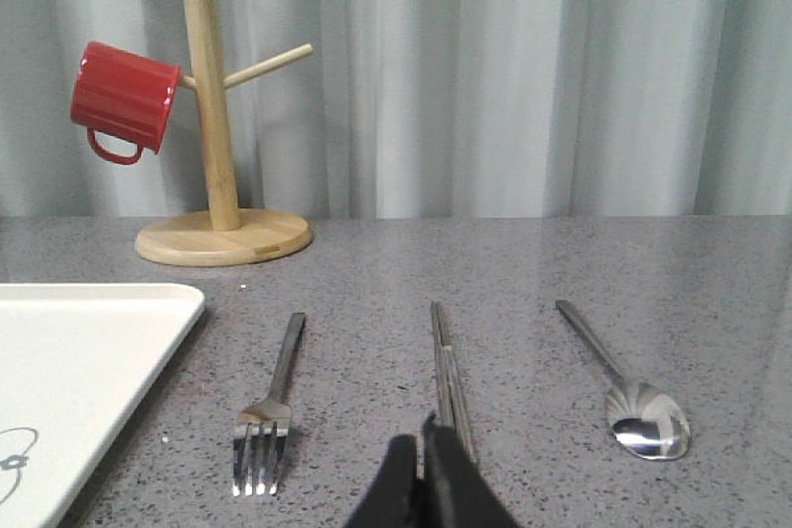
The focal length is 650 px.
Which way to the white plate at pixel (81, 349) from the tool tip, left or right?

left

teleop check: sideways distance from claw to the fork handle at pixel (277, 392), in m?

0.074 meters to the left

How far ahead of your fingertips is the white plate, counting only the way the gripper faces, in m?

0.249 meters

how far ahead of the gripper tips is the fork handle at pixel (277, 392) along its axis
[m]

0.200 meters

